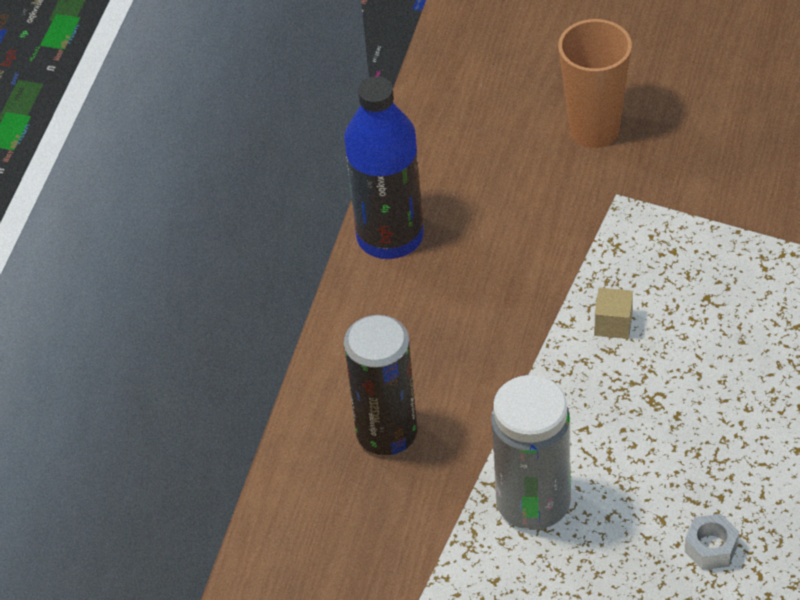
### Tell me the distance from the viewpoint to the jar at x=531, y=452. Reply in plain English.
Depth: 1.86 metres.

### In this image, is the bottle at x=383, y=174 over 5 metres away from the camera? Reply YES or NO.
NO.

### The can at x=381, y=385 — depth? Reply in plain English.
Around 1.93 metres.

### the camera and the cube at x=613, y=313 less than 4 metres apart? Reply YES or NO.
YES.

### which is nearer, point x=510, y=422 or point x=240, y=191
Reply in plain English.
Point x=510, y=422 is closer.

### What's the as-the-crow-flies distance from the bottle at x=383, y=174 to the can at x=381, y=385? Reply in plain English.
Roughly 0.22 metres in a straight line.

